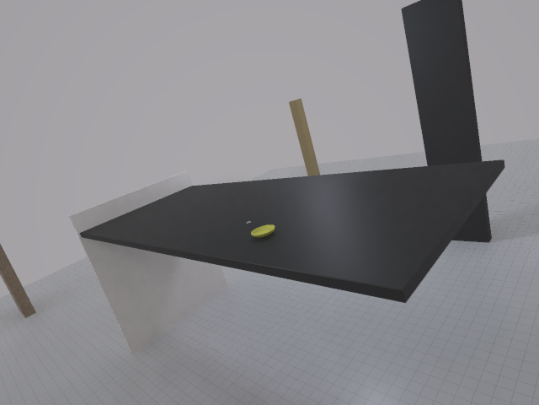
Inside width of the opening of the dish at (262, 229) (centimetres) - 7.8 centimeters
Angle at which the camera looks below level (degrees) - 15°
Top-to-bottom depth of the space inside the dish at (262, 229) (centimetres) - 1.0 centimeters
